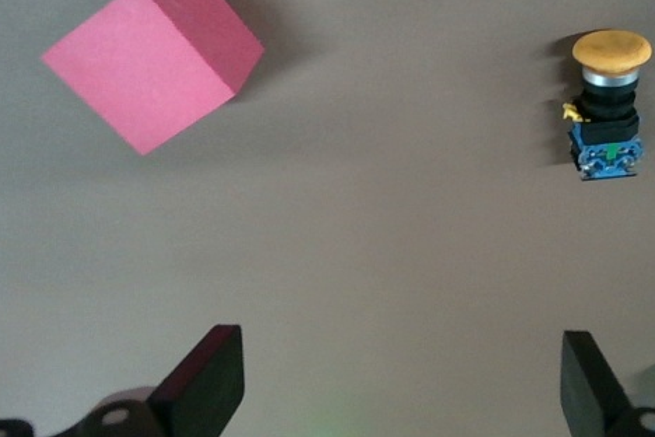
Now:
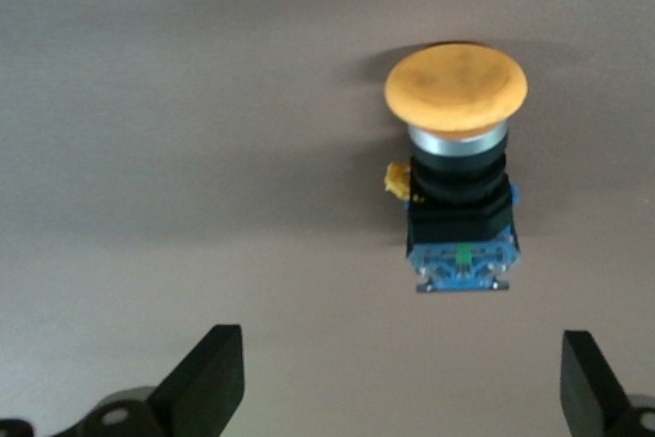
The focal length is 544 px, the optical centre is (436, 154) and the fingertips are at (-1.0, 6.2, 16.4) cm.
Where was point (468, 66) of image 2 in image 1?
[617, 39]
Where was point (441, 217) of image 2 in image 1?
[600, 127]
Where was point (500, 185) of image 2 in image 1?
[632, 108]
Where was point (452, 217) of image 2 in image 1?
[607, 127]
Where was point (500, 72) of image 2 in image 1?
[636, 41]
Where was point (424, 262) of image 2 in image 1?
[588, 160]
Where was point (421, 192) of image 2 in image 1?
[587, 114]
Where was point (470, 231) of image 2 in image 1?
[617, 135]
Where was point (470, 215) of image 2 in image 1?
[617, 125]
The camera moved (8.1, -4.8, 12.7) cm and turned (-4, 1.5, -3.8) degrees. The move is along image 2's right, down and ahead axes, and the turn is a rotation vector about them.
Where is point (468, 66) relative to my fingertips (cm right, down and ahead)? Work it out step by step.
Match in image 1: (617, 39)
Lens distortion: small
Without the rotation = (617, 39) rotated by (4, -1.5, 3.8) degrees = (613, 12)
Parallax in x = 613 − 468 = 145 px
Pixels from centre = 613 − 436 = 177 px
Depth = (focal length × move right − pixels from centre × move ahead) / parallax = (544 × 8.1 − 177 × 12.7) / 145 = (4406.4 − 2247.9) / 145 = 2158.5 / 145 = 14.9 cm
Right of the camera = (x − centre x) × depth / focal length = (468 − 436) × 14.9 / 544 = 0.9 cm
Down from the camera = (y − centre y) × depth / focal length = (66 − 154) × 14.9 / 544 = -2.4 cm
From the fingertips = (right, down, depth) − fingertips = (0.9, -2.4, 14.9) − (-1.0, 6.2, 16.4) = (1.9, -8.6, -1.5) cm
Between the fingers? no
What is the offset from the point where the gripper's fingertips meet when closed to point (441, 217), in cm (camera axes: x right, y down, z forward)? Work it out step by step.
Match in image 1: (600, 127)
Lens distortion: small
Without the rotation = (600, 127) rotated by (4, -1.5, 3.8) degrees = (588, 100)
Parallax in x = 588 − 441 = 147 px
Pixels from centre = 588 − 436 = 152 px
Depth = (focal length × move right − pixels from centre × move ahead) / parallax = (544 × 8.1 − 152 × 12.7) / 147 = (4406.4 − 1930.4) / 147 = 2476 / 147 = 16.8 cm
Right of the camera = (x − centre x) × depth / focal length = (441 − 436) × 16.8 / 544 = 0.2 cm
Down from the camera = (y − centre y) × depth / focal length = (217 − 154) × 16.8 / 544 = 1.9 cm
From the fingertips = (right, down, depth) − fingertips = (0.2, 1.9, 16.8) − (-1.0, 6.2, 16.4) = (1.2, -4.3, 0.4) cm
Between the fingers? no
